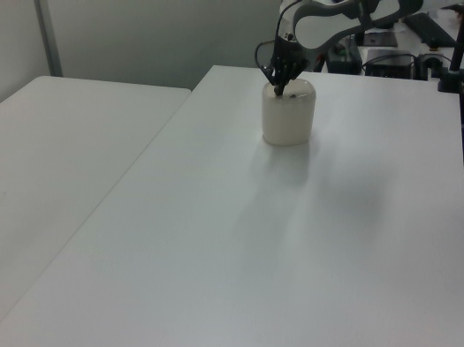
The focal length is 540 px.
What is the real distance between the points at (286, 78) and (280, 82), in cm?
1.8
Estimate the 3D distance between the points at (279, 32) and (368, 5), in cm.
27.0
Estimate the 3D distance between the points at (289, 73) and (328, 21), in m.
0.292
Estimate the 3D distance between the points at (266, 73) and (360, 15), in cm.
32.9
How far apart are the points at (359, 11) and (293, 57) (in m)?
0.273
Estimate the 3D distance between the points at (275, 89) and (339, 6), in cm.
37.0
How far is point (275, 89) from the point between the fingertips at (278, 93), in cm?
2.2
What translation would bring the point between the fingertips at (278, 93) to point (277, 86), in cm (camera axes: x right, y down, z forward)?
-0.8, -1.0, -3.3
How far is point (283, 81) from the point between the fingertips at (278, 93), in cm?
5.0
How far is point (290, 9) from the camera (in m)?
1.160
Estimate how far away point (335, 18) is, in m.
1.021
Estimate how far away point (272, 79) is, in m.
1.318
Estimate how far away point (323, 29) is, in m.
1.042
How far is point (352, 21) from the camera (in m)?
1.006
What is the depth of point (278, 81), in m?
1.341
